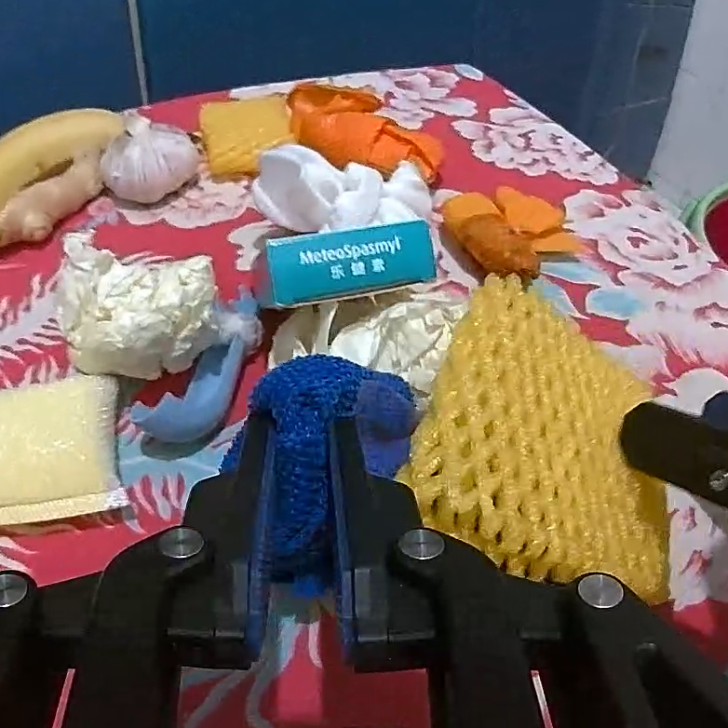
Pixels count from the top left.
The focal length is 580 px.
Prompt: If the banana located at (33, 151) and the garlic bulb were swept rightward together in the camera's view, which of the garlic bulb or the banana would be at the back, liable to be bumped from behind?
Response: the banana

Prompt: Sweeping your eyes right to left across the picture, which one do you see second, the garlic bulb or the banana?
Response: the banana

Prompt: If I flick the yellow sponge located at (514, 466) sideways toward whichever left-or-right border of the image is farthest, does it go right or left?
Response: left

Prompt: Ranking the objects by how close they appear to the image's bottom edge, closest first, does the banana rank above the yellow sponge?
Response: no

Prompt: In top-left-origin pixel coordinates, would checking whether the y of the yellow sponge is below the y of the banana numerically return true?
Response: no

